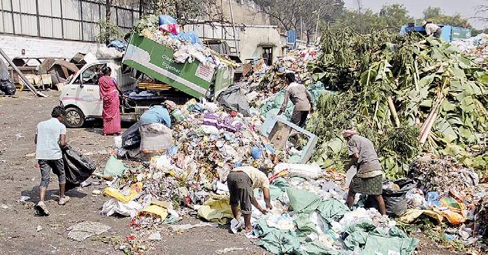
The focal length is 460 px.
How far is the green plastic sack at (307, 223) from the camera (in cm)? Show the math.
Edges: (295, 215), (317, 232)
Physical span ≈ 36.8 cm
Span in the image = √((317 - 295)² + (232 - 215)²) = 28 px
Distance from the camera = focal length × physical span / span in the image = 460 × 36.8 / 28 = 604.6 cm
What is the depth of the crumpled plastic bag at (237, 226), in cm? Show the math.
Edges: (235, 218), (235, 233)
Physical span ≈ 20.5 cm
Span in the image = 233 - 218 = 15 px
Distance from the camera = focal length × physical span / span in the image = 460 × 20.5 / 15 = 628.7 cm
